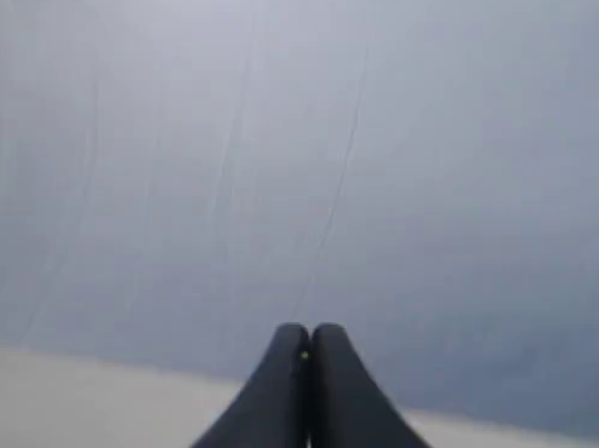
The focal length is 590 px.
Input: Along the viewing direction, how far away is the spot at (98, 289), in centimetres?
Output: Approximately 77.9 cm.
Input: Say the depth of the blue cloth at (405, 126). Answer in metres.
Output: Around 0.733 m.
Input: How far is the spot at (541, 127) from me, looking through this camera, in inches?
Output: Somewhere near 28.4 in.
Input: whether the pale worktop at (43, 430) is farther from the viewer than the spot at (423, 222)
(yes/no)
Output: no
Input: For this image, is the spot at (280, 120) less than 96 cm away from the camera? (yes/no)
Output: yes
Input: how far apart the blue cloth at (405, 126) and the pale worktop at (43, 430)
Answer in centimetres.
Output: 51.6 cm
